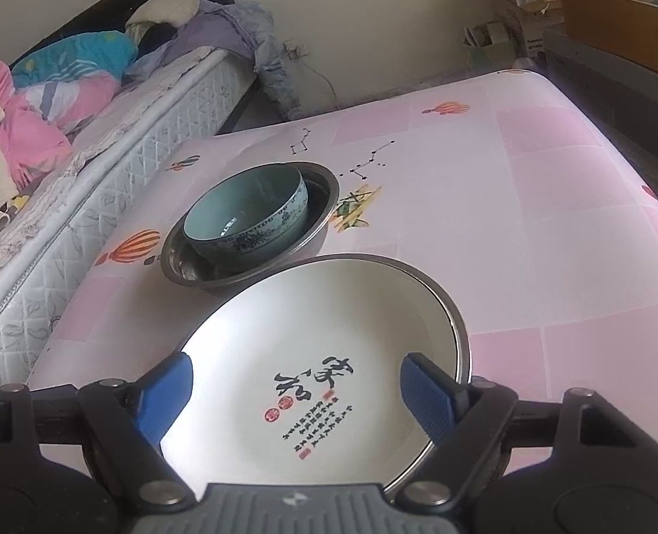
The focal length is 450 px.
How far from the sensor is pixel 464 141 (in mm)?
444

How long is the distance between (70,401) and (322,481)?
6.70 inches

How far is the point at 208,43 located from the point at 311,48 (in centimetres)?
51.0

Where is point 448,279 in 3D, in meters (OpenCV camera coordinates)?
(0.085, 0.009, 0.314)

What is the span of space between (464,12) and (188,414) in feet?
5.873

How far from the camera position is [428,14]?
1.565 metres

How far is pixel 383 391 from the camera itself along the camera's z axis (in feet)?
0.817

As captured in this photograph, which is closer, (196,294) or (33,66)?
(196,294)

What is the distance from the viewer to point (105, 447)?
0.214ft

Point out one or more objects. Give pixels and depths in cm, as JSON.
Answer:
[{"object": "glossy white plate", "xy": [319, 322], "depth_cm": 30.3}]

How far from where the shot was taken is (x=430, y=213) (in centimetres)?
37.6

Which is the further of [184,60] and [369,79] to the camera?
[369,79]

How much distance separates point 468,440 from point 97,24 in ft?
7.228

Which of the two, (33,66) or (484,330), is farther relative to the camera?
(33,66)

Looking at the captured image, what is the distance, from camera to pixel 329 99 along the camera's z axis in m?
1.865

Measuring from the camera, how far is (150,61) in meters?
1.379

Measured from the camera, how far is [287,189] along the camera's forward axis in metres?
0.395

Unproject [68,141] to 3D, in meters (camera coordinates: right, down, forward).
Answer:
(-0.687, -0.334, 1.025)
